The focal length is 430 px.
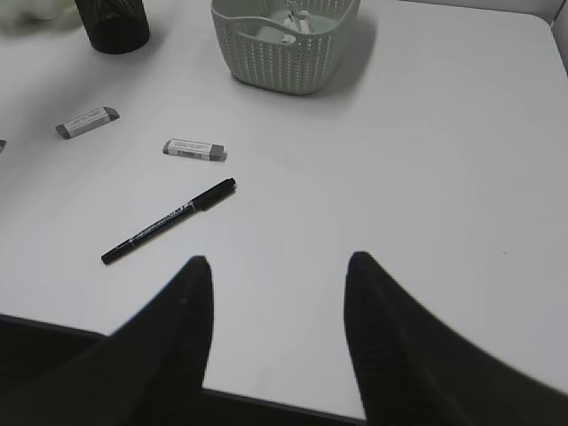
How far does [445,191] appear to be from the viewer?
1.399 feet

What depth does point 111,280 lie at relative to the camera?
0.364m

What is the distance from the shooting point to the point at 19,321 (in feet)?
1.131

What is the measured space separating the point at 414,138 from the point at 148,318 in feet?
1.404

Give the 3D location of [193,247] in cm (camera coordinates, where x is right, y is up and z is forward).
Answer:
(-8.2, -4.5, 38.4)

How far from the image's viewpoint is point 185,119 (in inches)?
19.14

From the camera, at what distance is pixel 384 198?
0.420m

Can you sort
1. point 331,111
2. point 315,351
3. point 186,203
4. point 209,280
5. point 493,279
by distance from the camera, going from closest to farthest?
point 209,280 < point 315,351 < point 493,279 < point 186,203 < point 331,111

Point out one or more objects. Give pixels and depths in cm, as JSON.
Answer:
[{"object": "pen holder", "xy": [112, 23], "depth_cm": 53.2}, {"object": "basket", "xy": [284, 52], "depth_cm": 45.9}]

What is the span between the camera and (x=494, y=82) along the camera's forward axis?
530 mm

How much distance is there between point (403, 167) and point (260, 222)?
0.159 m

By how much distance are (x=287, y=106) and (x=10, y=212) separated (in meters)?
0.299

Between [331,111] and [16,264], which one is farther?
[331,111]

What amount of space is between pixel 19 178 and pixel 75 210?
2.99 inches

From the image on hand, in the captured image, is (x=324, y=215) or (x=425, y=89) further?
(x=425, y=89)

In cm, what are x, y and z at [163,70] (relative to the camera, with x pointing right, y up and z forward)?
(-15.0, 15.5, 53.8)

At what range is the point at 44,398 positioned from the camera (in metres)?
0.060

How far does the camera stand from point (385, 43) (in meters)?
0.578
